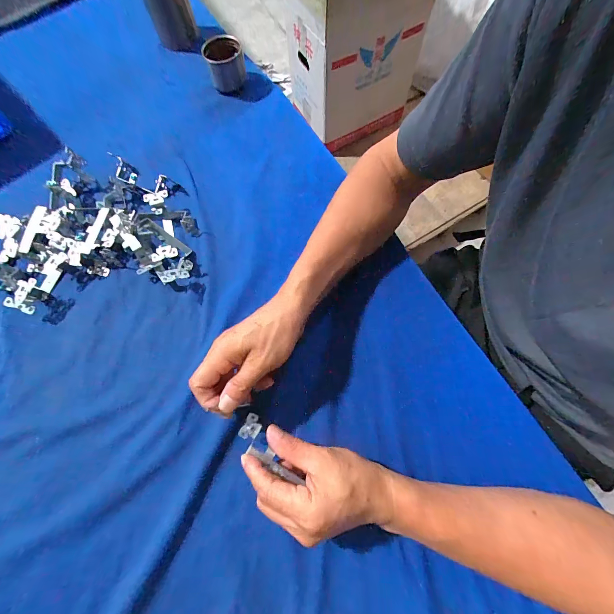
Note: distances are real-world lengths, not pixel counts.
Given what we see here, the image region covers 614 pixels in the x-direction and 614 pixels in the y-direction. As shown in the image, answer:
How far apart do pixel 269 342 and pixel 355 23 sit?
100.3 centimetres

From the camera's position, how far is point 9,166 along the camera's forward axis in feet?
1.421

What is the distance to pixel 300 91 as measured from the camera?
3.337ft

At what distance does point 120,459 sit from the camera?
329mm

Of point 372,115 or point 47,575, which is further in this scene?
point 372,115

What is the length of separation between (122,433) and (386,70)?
1301 mm

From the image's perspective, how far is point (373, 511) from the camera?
0.257 metres

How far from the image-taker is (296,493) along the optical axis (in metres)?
0.249

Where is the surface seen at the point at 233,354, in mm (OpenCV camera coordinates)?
(-70, 45, 277)

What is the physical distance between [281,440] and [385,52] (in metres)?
1.202

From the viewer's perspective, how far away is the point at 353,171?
1.155 ft

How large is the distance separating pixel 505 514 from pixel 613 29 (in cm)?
35.9

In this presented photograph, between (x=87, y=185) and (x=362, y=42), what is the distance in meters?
0.936

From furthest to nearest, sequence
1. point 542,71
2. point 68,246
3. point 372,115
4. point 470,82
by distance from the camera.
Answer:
point 372,115
point 68,246
point 470,82
point 542,71

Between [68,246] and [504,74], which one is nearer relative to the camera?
[504,74]

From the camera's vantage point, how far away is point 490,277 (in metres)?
0.336

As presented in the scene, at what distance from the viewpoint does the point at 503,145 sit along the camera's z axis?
9.85 inches

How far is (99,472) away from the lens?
32.5 centimetres

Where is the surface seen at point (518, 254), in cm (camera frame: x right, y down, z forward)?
(20.8, -5.1, 28.4)

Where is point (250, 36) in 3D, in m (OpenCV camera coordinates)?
(-0.308, -1.486, 1.586)

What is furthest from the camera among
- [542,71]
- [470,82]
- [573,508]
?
[573,508]

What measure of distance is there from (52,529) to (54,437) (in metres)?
0.093

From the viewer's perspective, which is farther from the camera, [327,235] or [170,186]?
[170,186]
